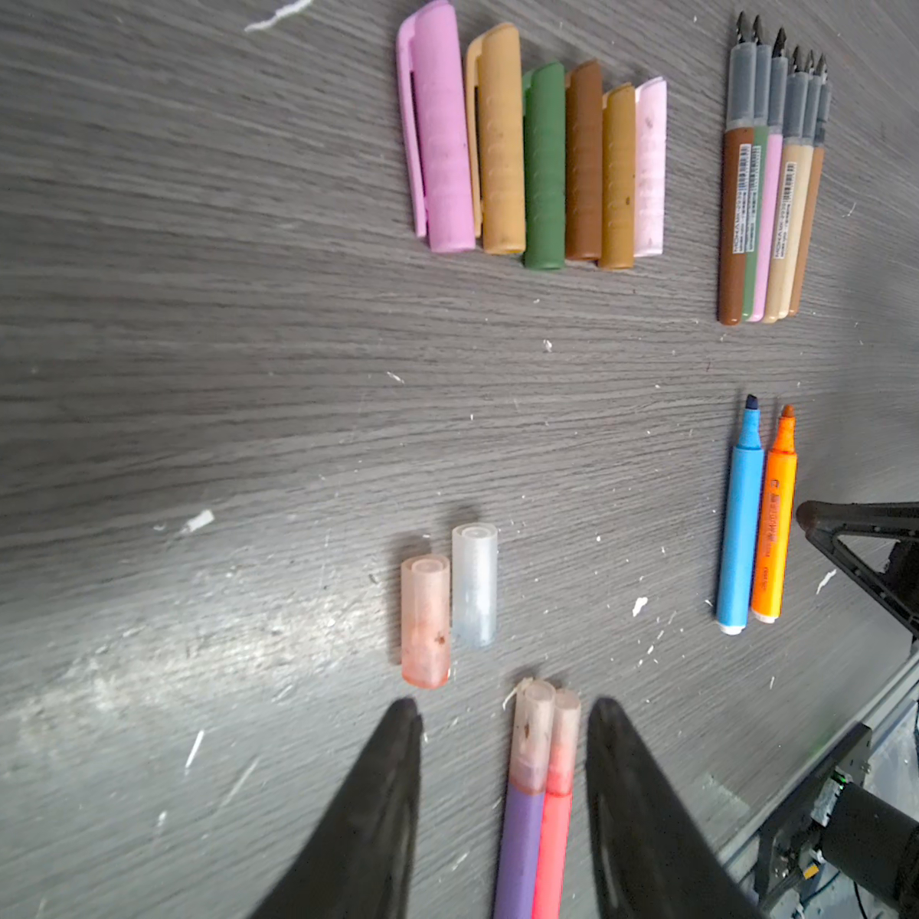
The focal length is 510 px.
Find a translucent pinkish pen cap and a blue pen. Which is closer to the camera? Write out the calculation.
Translucent pinkish pen cap: pixel (428, 569), depth ≈ 15.8 cm
Blue pen: pixel (744, 480), depth ≈ 26.6 cm
Comparison: 15.8 < 26.6
Answer: translucent pinkish pen cap
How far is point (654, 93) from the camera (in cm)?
18.6
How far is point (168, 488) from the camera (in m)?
0.122
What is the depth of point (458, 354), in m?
0.165
